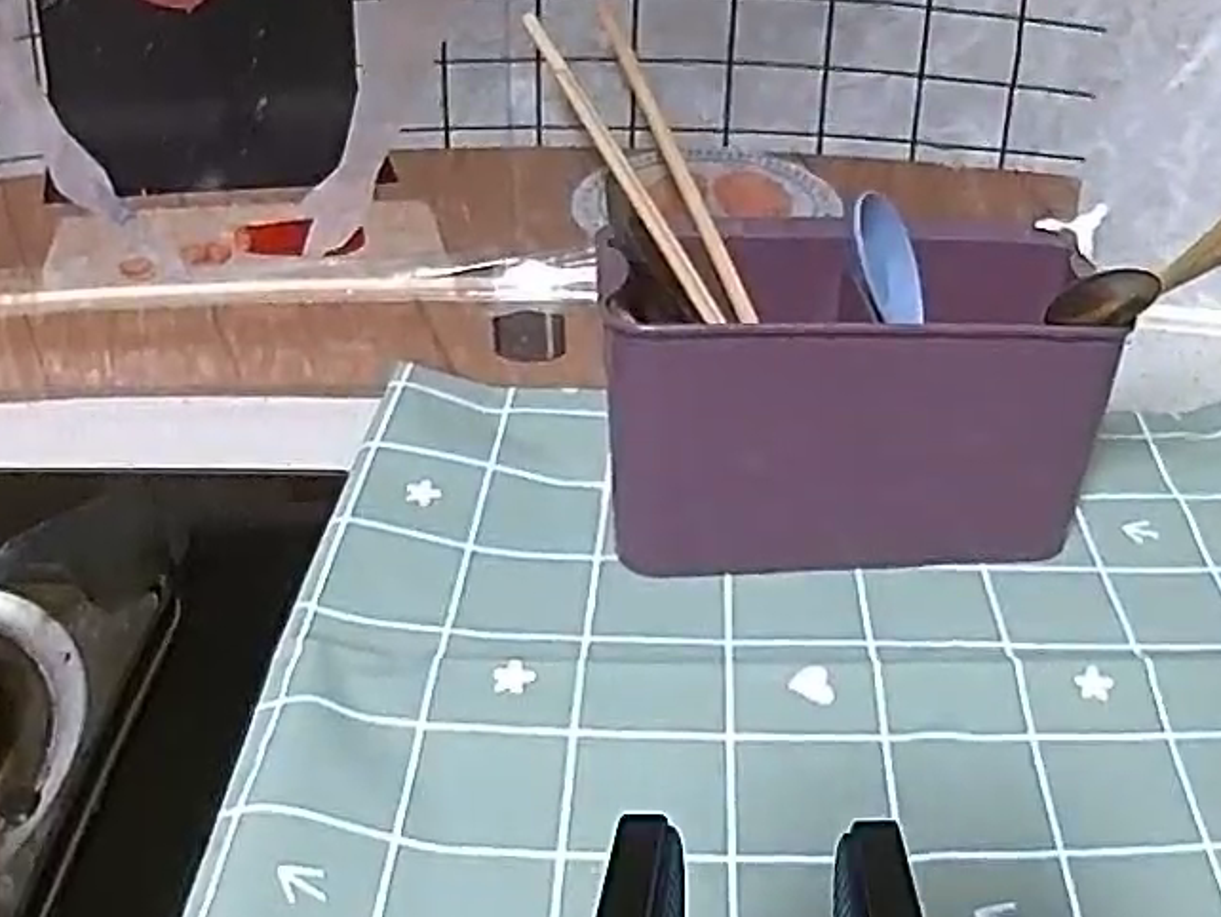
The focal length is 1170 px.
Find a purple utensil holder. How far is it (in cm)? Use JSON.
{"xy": [822, 438], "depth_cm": 41.0}
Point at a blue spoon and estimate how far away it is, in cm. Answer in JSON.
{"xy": [887, 257], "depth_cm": 43.9}
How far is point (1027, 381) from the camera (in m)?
0.406
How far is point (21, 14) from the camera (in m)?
0.424
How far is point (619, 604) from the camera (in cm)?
42.7
